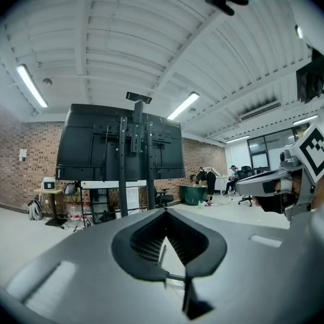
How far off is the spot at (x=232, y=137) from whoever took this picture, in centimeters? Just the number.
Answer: 433
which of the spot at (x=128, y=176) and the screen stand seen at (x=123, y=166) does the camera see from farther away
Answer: spot at (x=128, y=176)
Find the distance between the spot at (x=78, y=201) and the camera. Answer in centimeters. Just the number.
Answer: 143
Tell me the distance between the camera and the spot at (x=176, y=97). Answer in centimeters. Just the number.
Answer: 207
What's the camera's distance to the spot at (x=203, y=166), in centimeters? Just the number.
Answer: 379
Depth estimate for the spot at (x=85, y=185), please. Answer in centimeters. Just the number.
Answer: 122
